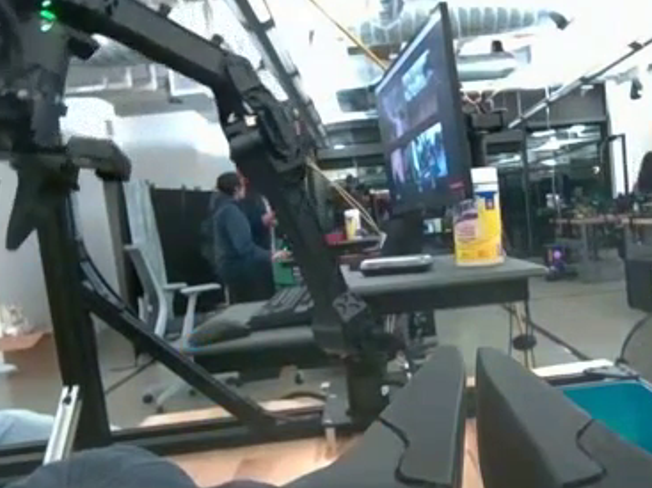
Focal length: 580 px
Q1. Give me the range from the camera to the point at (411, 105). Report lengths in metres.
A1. 1.29

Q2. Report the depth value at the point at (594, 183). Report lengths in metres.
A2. 4.85

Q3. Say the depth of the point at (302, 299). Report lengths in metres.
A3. 1.43

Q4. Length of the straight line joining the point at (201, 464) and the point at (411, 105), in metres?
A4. 0.87

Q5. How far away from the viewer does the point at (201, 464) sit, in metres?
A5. 0.73

